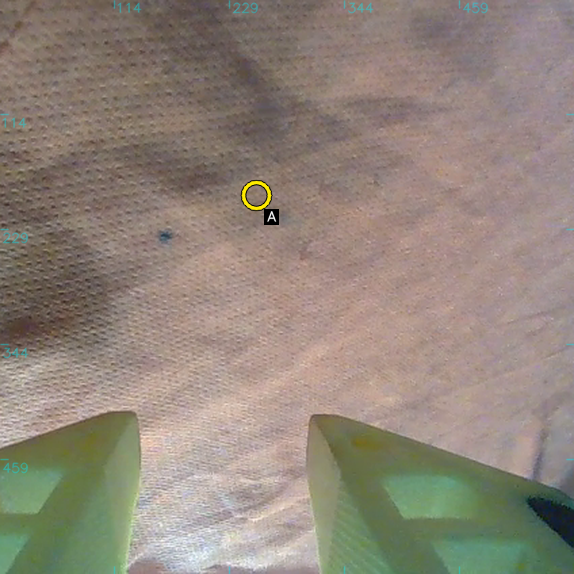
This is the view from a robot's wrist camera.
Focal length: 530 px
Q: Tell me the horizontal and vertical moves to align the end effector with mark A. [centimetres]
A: Right: 0.6 centimeters, up: 3.4 centimeters
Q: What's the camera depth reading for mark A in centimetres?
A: 10.6 centimeters
